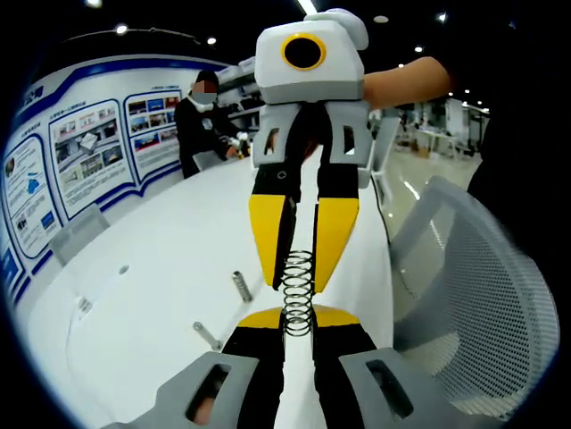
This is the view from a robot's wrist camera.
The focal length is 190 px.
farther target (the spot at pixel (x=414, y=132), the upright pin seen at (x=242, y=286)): spot at pixel (x=414, y=132)
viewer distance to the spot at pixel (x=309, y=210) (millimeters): 506
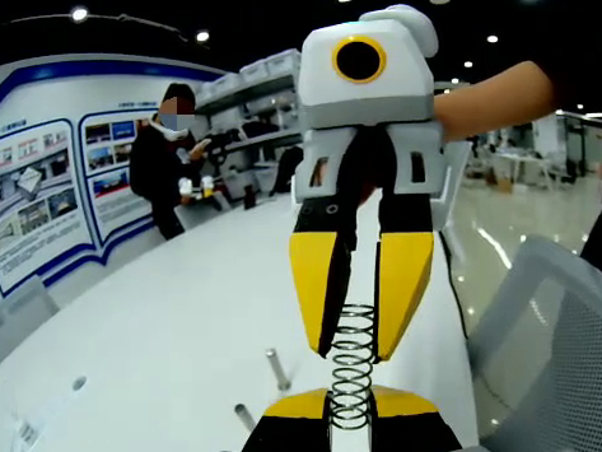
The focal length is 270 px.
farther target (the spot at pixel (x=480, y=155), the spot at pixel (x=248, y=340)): spot at pixel (x=480, y=155)
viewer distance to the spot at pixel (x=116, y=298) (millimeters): 656
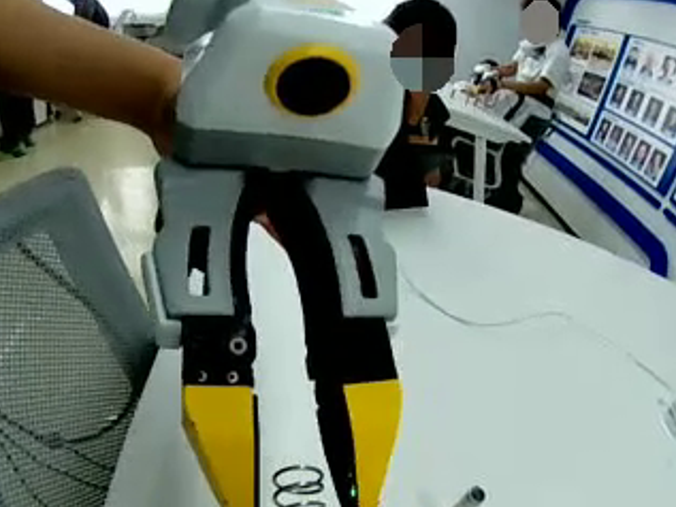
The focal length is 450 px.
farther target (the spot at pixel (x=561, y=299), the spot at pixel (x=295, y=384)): spot at pixel (x=561, y=299)
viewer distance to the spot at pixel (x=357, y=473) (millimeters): 122
